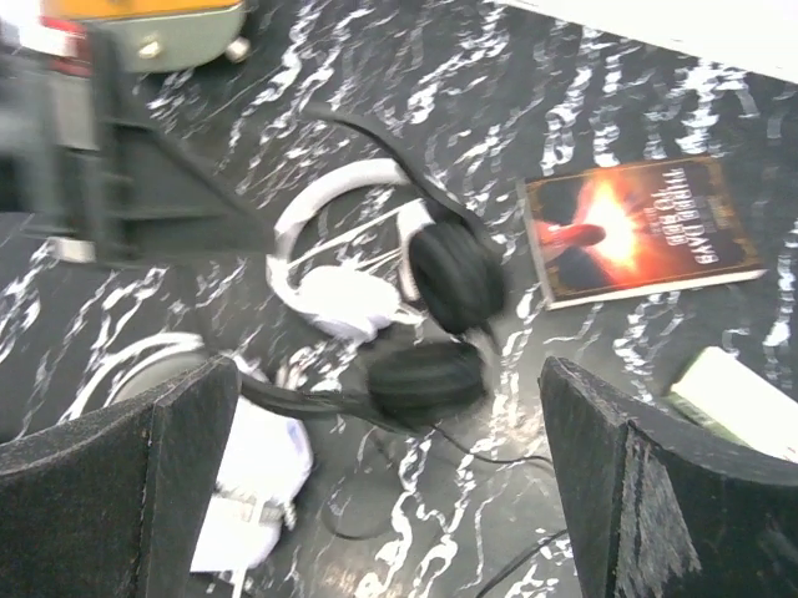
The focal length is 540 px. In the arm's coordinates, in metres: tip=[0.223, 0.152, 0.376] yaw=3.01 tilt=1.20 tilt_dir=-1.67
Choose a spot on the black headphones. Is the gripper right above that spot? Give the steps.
Black headphones: pixel (427, 385)
Spot straight below the gripper: (420, 423)
Gap right in the image ≈ 0.004 m
Gap up in the image ≈ 0.017 m
Image right, in the arm's axes = (cos(yaw), sin(yaw)) = (cos(3.01), sin(3.01)) = (-0.991, 0.131)
Image up, in the arm's axes = (-sin(yaw), cos(yaw)) = (-0.131, -0.991)
Move = gap right · image right + gap up · image up = 0.004 · (-0.991, 0.131) + 0.017 · (-0.131, -0.991) = (-0.006, -0.016) m
New position = tip + move = (0.223, 0.152) + (-0.006, -0.016) = (0.217, 0.136) m
Distance to move = √((-0.006)² + (-0.016)²) = 0.017 m
Lined up (within 0.02 m)? 0.017 < 0.02, so yes
